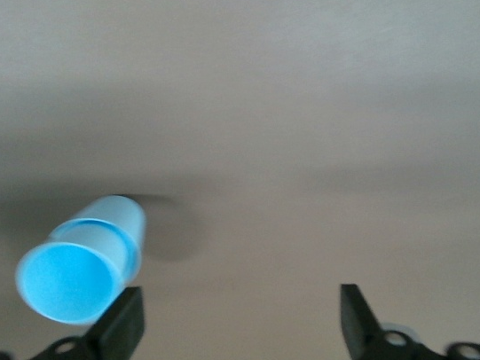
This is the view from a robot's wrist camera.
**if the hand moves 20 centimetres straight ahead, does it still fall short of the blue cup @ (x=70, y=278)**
no

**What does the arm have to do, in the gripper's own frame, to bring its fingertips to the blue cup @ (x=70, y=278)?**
147 millimetres to the left, 45 millimetres down, 109 millimetres forward

